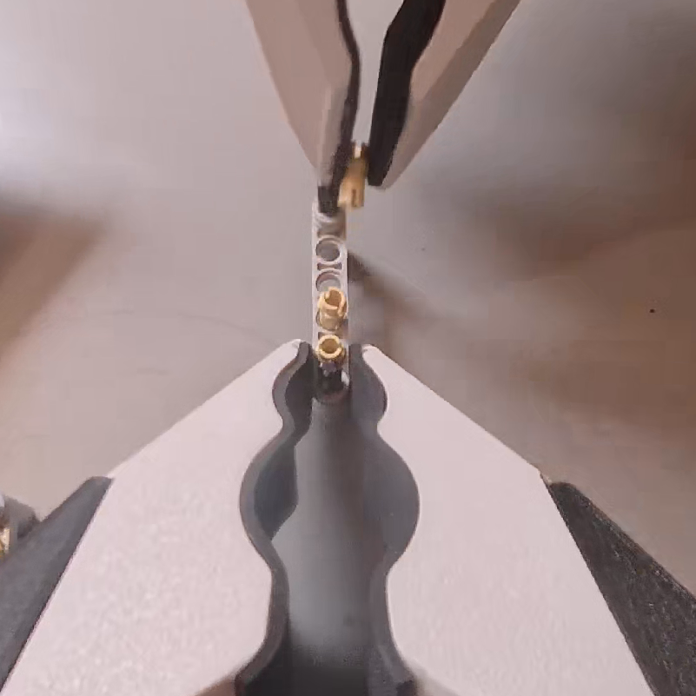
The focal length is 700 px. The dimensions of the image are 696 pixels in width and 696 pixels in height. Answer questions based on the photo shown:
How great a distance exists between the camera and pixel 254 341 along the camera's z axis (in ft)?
0.530

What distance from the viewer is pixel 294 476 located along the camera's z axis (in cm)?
10.7

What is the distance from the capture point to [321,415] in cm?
15.5

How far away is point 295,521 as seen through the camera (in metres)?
0.145

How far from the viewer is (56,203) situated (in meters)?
0.172

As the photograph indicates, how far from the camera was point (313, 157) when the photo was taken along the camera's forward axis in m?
0.135

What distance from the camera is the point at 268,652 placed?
0.069 metres

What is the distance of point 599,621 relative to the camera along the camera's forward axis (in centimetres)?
7.4
